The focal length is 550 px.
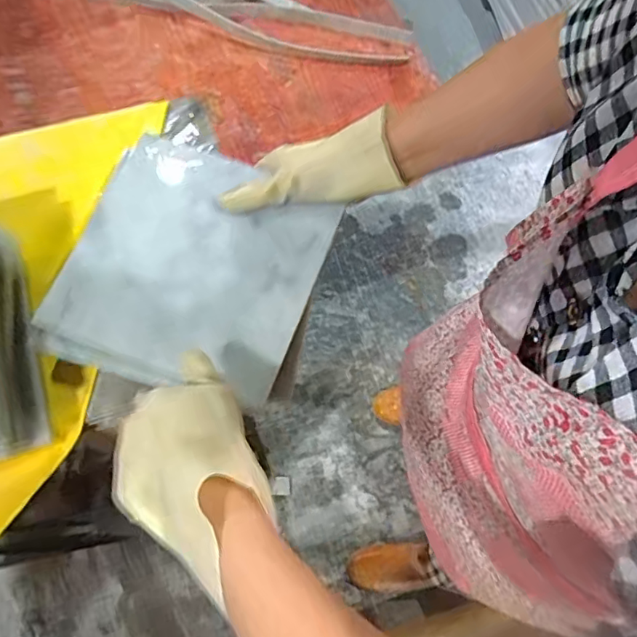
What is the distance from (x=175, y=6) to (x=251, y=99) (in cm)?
28.5

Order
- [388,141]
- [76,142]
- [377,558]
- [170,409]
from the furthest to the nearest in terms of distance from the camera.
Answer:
[377,558], [76,142], [388,141], [170,409]

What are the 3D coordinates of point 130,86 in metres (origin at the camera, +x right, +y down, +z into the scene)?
(-0.432, -0.534, 1.267)

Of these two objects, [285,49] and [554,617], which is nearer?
[554,617]

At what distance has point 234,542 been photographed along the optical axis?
26.0 centimetres

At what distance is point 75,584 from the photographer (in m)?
0.864

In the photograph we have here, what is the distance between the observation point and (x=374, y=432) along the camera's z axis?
122.8 centimetres

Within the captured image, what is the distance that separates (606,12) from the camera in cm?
33.0

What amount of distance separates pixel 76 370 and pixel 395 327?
36.79 inches

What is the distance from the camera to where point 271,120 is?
3.986 feet

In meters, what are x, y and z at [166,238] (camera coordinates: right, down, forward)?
(-0.128, -0.067, 0.464)

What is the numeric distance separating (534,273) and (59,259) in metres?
0.427

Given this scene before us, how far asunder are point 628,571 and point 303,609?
0.458 ft

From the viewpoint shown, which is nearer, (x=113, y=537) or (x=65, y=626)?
(x=65, y=626)

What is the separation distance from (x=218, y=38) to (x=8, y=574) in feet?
3.750

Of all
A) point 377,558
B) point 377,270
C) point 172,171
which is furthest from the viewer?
point 377,270

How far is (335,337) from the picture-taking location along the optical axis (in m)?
1.310

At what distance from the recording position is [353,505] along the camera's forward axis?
3.833 feet

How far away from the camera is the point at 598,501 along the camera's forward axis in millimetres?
239

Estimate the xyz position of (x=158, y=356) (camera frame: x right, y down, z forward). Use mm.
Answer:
(-127, 30, 437)

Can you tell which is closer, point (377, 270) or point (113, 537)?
point (113, 537)

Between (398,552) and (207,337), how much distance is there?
0.819m

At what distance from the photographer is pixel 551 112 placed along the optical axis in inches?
16.93
